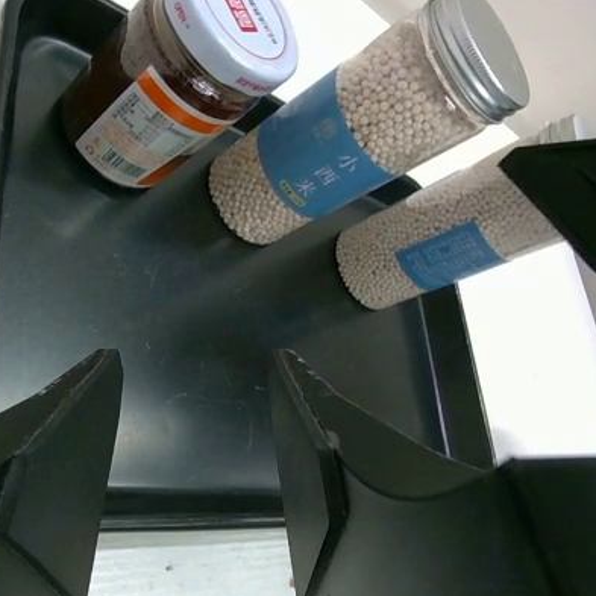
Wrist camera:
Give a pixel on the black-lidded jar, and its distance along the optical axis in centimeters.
can't see any black-lidded jar
